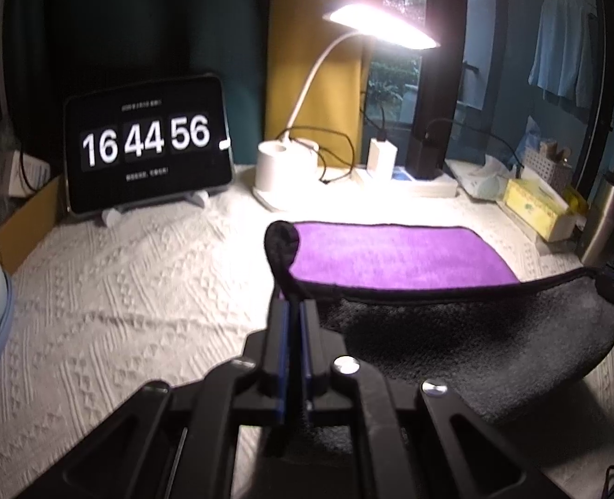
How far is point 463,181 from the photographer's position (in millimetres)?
469

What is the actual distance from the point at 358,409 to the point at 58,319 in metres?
0.279

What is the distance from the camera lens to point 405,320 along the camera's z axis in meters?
0.153

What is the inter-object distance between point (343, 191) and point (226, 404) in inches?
15.73

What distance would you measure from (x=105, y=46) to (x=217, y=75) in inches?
7.96

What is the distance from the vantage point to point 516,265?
31.6 centimetres

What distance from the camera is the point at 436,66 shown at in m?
0.459

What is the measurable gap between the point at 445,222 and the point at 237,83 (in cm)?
37.9

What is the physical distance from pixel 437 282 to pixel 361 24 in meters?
0.267

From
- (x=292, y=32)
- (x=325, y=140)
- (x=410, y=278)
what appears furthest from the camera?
(x=325, y=140)

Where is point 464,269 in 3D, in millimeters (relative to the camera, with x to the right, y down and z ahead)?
(187, 25, 299)

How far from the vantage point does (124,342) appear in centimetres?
19.0

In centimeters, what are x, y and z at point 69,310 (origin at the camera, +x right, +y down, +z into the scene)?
(-22.8, 6.2, 20.0)

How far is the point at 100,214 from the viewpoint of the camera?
328 mm

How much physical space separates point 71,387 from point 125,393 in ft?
0.170

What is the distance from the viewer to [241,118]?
1.357 ft

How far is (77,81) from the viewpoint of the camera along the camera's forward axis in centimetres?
28.6

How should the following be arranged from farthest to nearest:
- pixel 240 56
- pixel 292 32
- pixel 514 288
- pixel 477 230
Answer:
1. pixel 477 230
2. pixel 240 56
3. pixel 292 32
4. pixel 514 288

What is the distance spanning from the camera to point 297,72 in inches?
13.72

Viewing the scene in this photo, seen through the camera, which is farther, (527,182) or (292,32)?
(527,182)

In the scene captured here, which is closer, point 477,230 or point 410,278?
point 410,278

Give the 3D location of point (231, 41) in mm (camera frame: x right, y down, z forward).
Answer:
(-107, -304, 325)

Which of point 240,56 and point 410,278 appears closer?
point 410,278
